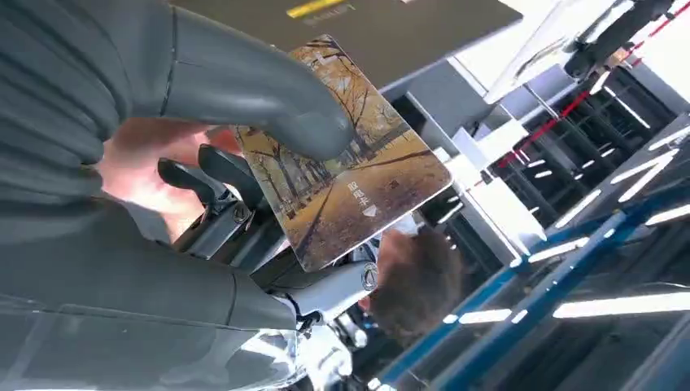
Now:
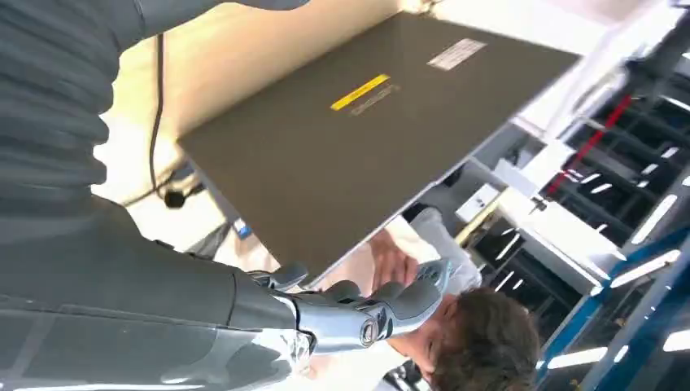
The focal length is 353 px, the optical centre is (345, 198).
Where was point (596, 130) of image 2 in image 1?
[552, 118]
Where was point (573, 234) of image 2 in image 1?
[509, 210]
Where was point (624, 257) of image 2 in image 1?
[545, 238]
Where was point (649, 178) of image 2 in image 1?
[585, 173]
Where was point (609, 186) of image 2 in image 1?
[550, 173]
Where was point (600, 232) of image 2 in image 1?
[532, 213]
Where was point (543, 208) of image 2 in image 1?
[488, 181]
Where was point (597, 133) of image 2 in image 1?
[552, 120]
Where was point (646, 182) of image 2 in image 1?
[581, 176]
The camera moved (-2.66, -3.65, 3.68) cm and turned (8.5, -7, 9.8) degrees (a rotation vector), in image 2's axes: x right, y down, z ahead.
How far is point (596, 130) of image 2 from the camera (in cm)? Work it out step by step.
Match in image 1: (552, 118)
Lens distortion: small
With the camera's turn undone = (552, 118) rotated by (-8.5, 7, -9.8) degrees = (593, 128)
Disparity in x = 593 − 596 = -3 px, too small to triangulate
Depth ≈ 531.0 cm
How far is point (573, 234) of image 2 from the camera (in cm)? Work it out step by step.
Match in image 1: (509, 210)
Lens distortion: small
With the camera's turn undone = (509, 210) rotated by (-8.5, 7, -9.8) degrees = (571, 231)
Disparity in y = 231 − 234 = -3 px, too small to triangulate
Depth ≈ 511.0 cm
